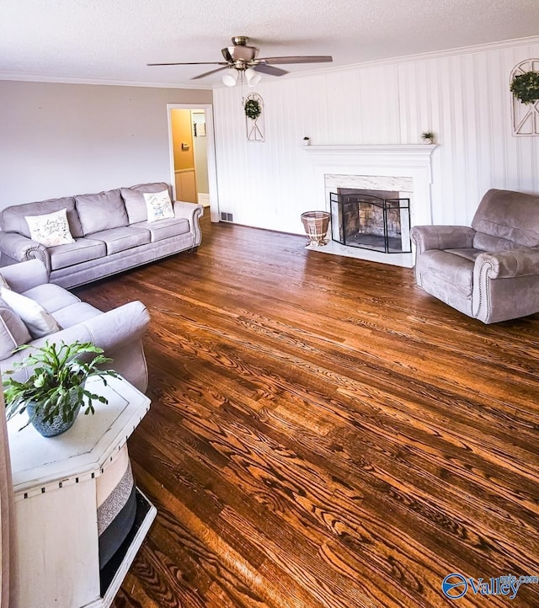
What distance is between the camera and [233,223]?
802cm

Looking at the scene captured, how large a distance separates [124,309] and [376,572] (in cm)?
182

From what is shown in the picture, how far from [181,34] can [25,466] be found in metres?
3.54

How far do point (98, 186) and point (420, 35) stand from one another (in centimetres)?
451

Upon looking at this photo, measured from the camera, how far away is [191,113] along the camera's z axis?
938 centimetres

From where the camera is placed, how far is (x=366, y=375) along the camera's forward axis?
10.1 ft

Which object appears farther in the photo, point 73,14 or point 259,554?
point 73,14

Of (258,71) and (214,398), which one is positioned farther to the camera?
(258,71)

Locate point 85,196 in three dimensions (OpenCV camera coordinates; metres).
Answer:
(-2.41, -1.40, 5.81)

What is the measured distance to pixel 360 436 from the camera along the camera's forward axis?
245 centimetres

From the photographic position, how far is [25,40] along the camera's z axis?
12.1ft

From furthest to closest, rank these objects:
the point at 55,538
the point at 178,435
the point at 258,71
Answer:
the point at 258,71
the point at 178,435
the point at 55,538

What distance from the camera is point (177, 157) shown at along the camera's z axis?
30.2 feet

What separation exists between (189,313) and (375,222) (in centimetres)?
329

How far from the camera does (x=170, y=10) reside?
9.95 ft

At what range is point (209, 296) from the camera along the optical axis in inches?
183

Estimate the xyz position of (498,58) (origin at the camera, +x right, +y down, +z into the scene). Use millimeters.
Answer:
(2367, -2532, 4582)

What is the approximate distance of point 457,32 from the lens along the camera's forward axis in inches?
157

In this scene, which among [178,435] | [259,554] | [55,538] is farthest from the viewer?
[178,435]

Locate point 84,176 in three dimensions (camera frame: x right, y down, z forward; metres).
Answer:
(-2.56, -1.76, 6.14)

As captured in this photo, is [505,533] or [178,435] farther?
[178,435]

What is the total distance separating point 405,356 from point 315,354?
66 cm

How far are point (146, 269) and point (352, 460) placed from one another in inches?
165
